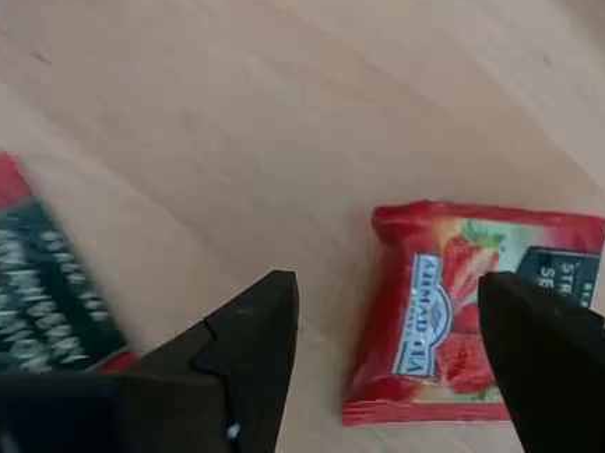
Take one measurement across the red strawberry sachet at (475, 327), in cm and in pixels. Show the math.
True size ~ 7.0 cm
Edge pixels: (467, 419), (486, 208)
Size in pixels = sqrt((486 - 467)**2 + (419 - 208)**2) = 212 px
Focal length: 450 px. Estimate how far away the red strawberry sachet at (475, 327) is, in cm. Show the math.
Distance = focal length * true size / size in pixels = 450 * 7.0 / 212 = 14.9 cm
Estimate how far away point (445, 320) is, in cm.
14.5
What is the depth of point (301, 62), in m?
0.146
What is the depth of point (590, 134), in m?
0.178
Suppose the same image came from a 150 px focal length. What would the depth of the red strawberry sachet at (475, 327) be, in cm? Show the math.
Distance = focal length * true size / size in pixels = 150 * 7.0 / 212 = 5.0 cm
